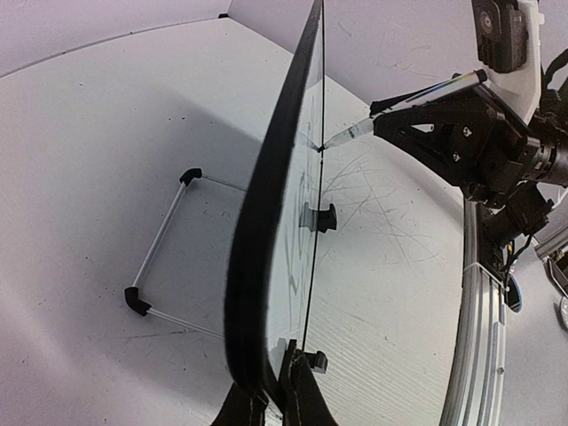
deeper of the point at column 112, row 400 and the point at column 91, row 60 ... The point at column 91, row 60
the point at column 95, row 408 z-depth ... 15.5cm
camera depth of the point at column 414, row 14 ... 51.0cm
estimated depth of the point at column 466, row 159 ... 18.6cm
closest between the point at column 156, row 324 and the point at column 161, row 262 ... The point at column 156, row 324
